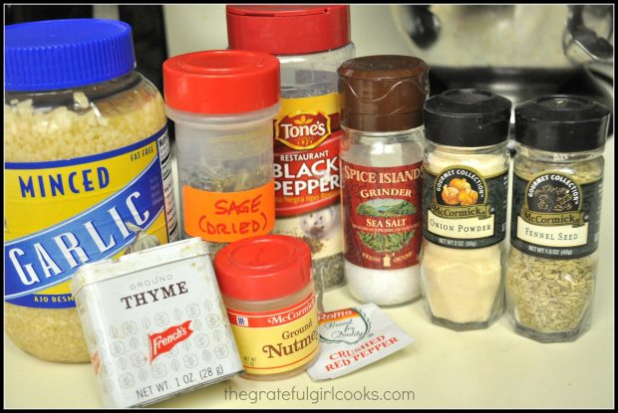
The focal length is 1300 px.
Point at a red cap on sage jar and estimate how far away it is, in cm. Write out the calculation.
Location: (221, 82)
Edge pixels: (163, 83), (278, 80)
Span in pixels = sqrt((278 - 163)**2 + (83 - 80)**2) = 115 px
Real span ~ 5.4 cm
Distance = focal length * real span / span in pixels = 1300 * 5.4 / 115 = 61.0 cm
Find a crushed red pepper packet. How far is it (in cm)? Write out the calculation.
Location: (355, 340)
Edge pixels: (307, 370), (395, 323)
Span in pixels = sqrt((395 - 307)**2 + (370 - 323)**2) = 100 px
Real span ~ 4.9 cm
Distance = focal length * real span / span in pixels = 1300 * 4.9 / 100 = 63.7 cm
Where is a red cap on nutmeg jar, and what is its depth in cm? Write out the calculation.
Location: (263, 268)
Edge pixels: (216, 273), (310, 262)
Span in pixels = sqrt((310 - 216)**2 + (273 - 262)**2) = 95 px
Real span ~ 4.4 cm
Distance = focal length * real span / span in pixels = 1300 * 4.4 / 95 = 60.2 cm
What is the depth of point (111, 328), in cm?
58.1
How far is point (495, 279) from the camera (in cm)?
64.4
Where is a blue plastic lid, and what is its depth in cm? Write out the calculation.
Location: (66, 53)
Edge pixels: (4, 60), (132, 46)
Span in pixels = sqrt((132 - 4)**2 + (60 - 46)**2) = 129 px
Real span ~ 5.8 cm
Distance = focal length * real span / span in pixels = 1300 * 5.8 / 129 = 58.4 cm
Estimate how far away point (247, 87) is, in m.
0.606
